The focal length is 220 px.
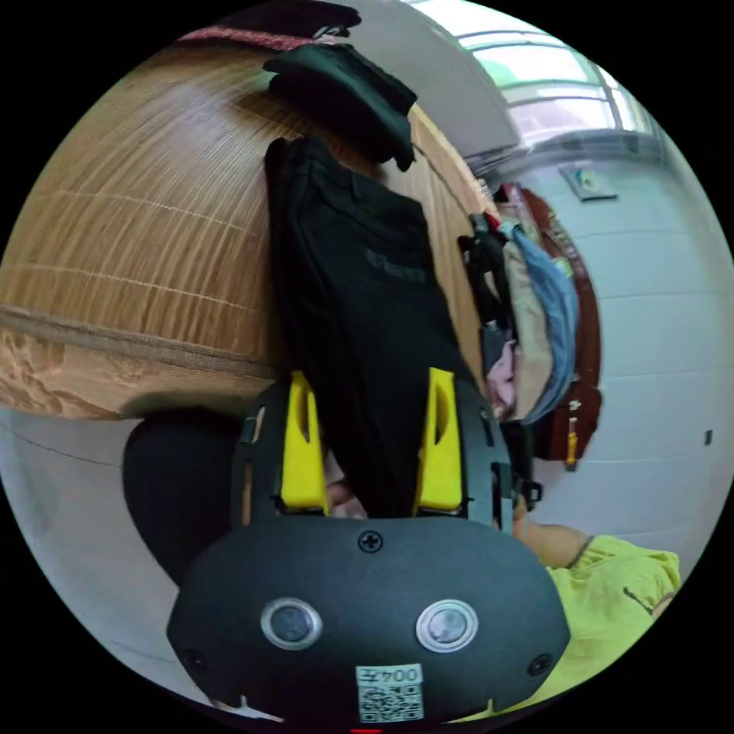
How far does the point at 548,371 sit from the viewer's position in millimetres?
865

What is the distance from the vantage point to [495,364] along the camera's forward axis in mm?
816

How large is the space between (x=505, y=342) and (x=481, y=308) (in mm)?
210

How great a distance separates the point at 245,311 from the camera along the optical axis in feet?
0.677

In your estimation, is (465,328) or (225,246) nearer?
(225,246)

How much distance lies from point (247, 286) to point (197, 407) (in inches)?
5.67

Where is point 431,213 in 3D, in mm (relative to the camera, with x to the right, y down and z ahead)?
(219, -555, 611)

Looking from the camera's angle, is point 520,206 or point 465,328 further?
point 520,206

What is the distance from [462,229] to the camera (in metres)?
0.856

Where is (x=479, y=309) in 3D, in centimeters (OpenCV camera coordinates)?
(47.7, -27.6, 83.1)

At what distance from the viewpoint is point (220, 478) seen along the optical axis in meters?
0.176

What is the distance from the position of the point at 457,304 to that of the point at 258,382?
25.27 inches

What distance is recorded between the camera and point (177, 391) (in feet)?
0.547

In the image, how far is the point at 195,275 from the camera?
6.51 inches

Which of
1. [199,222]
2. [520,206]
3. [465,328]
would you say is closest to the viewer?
[199,222]

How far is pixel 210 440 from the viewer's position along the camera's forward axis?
7.32 inches

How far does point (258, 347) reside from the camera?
21.5 cm

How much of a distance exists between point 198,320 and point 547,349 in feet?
4.099

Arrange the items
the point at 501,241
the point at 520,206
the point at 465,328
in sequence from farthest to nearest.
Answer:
the point at 520,206
the point at 501,241
the point at 465,328

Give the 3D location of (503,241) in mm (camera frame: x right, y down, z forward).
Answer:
(782, -763, 969)

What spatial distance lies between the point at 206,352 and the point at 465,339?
687mm

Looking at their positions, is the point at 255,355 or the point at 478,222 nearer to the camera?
the point at 255,355

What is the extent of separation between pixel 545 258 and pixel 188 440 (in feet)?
5.077
